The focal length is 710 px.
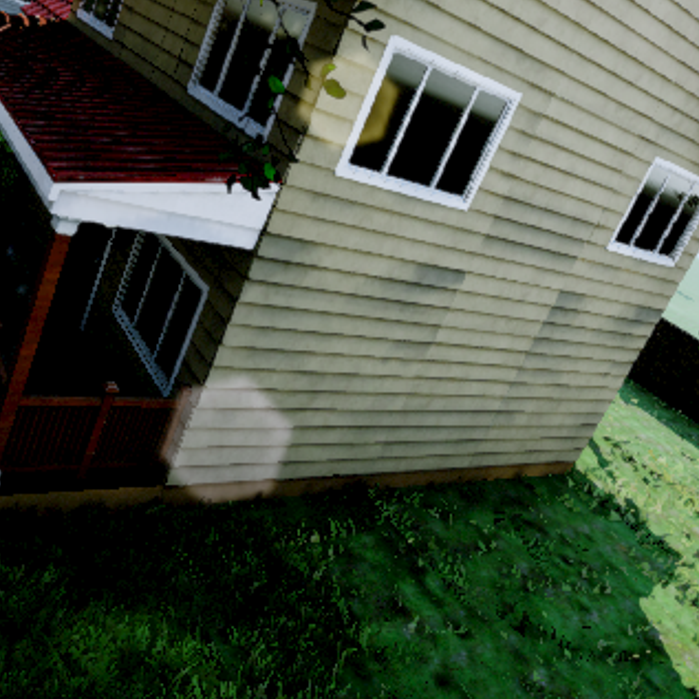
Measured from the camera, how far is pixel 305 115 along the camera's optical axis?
618 centimetres

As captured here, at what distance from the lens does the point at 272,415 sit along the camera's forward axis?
8023 mm

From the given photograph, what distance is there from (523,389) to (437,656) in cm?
425

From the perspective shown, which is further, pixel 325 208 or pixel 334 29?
pixel 325 208

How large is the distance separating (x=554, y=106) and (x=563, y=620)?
610 cm

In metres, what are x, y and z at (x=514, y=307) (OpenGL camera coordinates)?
(2.16, 0.61, -9.54)

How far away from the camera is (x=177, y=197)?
19.2 ft

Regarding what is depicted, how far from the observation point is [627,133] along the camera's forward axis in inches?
351

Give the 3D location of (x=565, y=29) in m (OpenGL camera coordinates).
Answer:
(2.31, 3.44, -7.34)

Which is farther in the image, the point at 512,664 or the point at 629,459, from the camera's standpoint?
the point at 629,459

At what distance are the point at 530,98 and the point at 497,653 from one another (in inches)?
236

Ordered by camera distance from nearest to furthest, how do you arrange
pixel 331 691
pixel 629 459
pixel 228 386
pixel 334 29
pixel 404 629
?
1. pixel 334 29
2. pixel 331 691
3. pixel 228 386
4. pixel 404 629
5. pixel 629 459

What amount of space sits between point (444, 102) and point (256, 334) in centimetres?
305

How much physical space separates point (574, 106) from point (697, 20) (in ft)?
6.86

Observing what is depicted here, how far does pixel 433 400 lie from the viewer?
9623mm

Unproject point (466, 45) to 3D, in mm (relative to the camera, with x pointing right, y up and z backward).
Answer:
(1147, 3008, -6691)

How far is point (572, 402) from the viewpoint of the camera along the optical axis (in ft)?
38.8

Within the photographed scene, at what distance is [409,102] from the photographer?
22.2ft

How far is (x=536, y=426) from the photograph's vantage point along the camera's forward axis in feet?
38.1

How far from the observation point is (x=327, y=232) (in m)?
7.01

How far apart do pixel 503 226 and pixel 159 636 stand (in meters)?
5.67

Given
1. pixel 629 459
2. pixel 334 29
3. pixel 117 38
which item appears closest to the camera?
pixel 334 29

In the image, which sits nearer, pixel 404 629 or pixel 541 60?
pixel 541 60
